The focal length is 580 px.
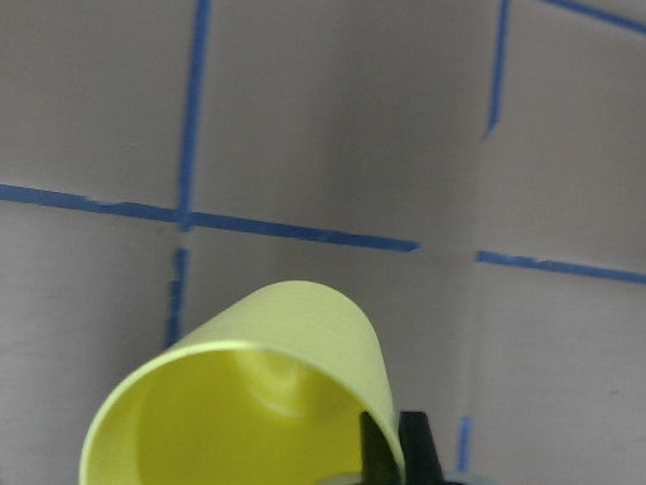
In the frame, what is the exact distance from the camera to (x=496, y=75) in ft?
1.610

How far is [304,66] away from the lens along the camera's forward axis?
44.4 centimetres

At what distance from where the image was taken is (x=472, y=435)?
0.492 m

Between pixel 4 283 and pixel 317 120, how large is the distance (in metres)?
0.243

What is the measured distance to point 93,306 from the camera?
40.7 centimetres

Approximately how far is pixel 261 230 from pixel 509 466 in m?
0.297

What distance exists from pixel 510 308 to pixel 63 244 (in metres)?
0.355

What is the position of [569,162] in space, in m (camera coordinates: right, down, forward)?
(0.221, -0.072, 0.514)

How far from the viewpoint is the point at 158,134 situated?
0.416m

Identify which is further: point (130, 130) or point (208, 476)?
point (130, 130)

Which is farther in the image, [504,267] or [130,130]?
[504,267]

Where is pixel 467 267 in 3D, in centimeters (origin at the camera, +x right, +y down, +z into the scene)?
(12.1, 2.1, 48.7)

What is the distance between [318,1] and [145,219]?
208mm

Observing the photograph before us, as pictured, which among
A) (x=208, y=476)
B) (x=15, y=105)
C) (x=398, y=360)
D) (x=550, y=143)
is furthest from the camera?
(x=550, y=143)

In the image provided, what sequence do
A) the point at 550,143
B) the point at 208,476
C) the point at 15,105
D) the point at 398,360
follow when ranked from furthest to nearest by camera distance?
the point at 550,143 → the point at 398,360 → the point at 15,105 → the point at 208,476

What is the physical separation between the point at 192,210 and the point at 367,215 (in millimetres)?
134

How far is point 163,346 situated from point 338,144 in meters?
0.198

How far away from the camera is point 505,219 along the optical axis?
1.628 ft

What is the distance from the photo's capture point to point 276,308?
0.178 metres

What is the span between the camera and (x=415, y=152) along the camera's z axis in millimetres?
471

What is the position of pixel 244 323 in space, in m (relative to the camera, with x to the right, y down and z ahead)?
(-0.021, 0.022, 0.160)

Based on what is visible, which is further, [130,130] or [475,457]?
[475,457]

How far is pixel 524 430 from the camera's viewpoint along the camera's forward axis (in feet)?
1.660
